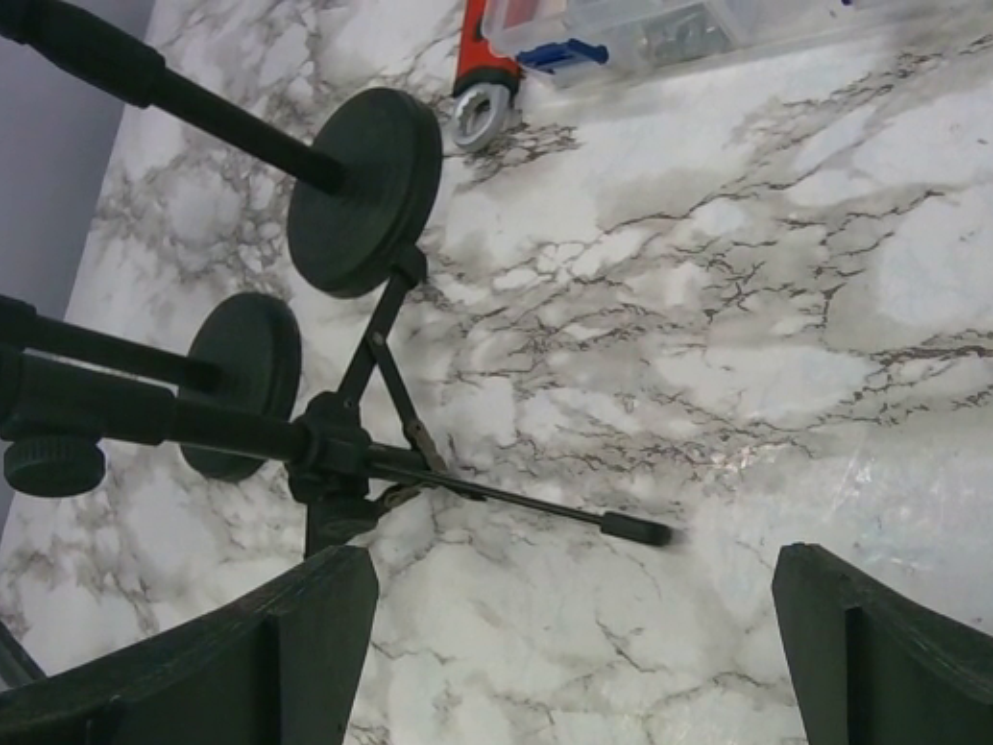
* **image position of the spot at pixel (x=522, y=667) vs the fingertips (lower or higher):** lower
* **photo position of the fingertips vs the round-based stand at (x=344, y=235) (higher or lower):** lower
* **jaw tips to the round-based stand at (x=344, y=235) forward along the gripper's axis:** 24.7 cm
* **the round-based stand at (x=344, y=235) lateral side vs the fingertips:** left
